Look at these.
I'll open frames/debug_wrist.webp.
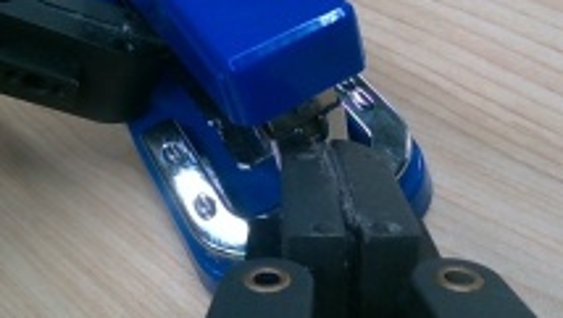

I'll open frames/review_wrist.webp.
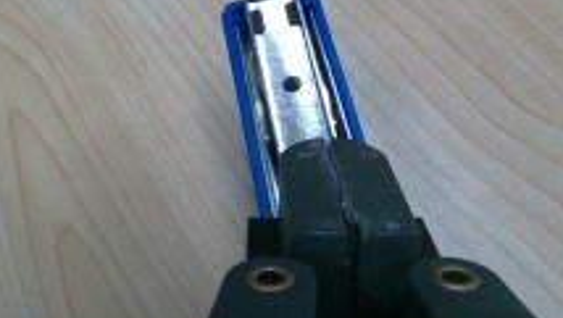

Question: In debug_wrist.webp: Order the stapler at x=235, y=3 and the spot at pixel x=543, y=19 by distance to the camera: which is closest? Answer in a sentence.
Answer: Between the spot at pixel x=543, y=19 and the stapler at x=235, y=3, the nearer to the camera turns out to be the stapler at x=235, y=3.

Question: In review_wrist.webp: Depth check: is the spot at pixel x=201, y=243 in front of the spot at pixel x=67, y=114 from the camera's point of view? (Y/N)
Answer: Y.

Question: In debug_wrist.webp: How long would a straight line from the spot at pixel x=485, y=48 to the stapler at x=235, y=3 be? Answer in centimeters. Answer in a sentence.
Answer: The Euclidean distance from the spot at pixel x=485, y=48 to the stapler at x=235, y=3 measures 10.1 centimetres.

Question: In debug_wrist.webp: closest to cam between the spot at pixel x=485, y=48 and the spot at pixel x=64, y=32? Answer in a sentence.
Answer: For the spot at pixel x=485, y=48 versus the spot at pixel x=64, y=32, closer to the camera is the spot at pixel x=64, y=32.

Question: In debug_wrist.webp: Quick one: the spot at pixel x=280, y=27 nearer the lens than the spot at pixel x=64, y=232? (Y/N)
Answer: Y.

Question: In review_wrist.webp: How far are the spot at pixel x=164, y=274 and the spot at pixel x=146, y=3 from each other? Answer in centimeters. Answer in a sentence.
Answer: From the spot at pixel x=164, y=274 to the spot at pixel x=146, y=3 it is 10.4 centimetres.

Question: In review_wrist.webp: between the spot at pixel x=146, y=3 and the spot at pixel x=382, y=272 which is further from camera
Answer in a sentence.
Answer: Comparing how far the spot at pixel x=146, y=3 and the spot at pixel x=382, y=272 are from the camera, the farther is the spot at pixel x=146, y=3.

